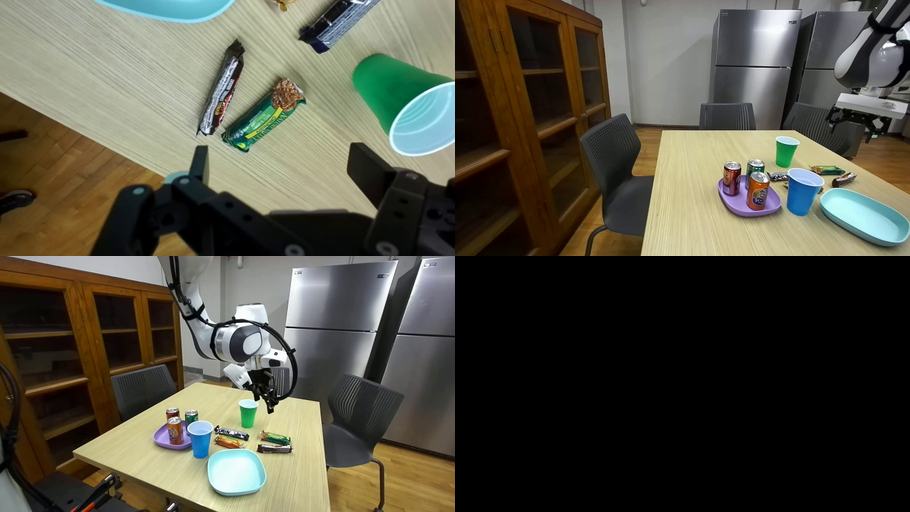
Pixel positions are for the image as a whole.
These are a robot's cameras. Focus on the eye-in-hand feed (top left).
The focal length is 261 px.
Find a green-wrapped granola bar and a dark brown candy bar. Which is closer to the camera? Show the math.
Green-wrapped granola bar: at (261, 122), depth ≈ 35.7 cm
Dark brown candy bar: at (221, 94), depth ≈ 32.4 cm
Comparison: 32.4 < 35.7
Closer: dark brown candy bar
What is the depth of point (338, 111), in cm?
38.8
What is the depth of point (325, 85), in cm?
36.0
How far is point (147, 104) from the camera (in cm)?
35.6
